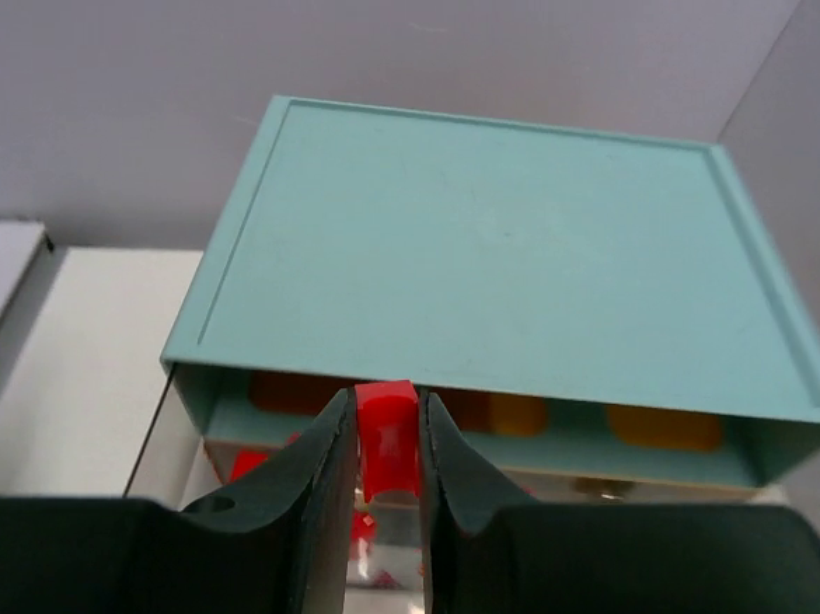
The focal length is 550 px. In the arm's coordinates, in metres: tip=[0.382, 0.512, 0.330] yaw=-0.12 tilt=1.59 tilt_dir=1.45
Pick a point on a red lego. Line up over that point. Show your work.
Red lego: pixel (387, 446)
Spot straight below the gripper: (390, 405)
Offset right in the picture ≈ -0.001 m
Offset up in the picture ≈ -0.012 m
Picture right, in the arm's axes = (cos(yaw), sin(yaw)) = (cos(-0.12), sin(-0.12)) = (0.993, -0.120)
Picture up, in the arm's axes = (-sin(yaw), cos(yaw)) = (0.120, 0.993)
Move = offset right × picture right + offset up × picture up = -0.001 × (0.993, -0.120) + (-0.012) × (0.120, 0.993) = (-0.002, -0.012) m
Goal = tip + move = (0.382, 0.512) + (-0.002, -0.012) = (0.380, 0.500) m
Length of the move = √((-0.002)² + (-0.012)²) = 0.012 m
Lined up already (within 0.02 m)? 0.012 < 0.02, so yes
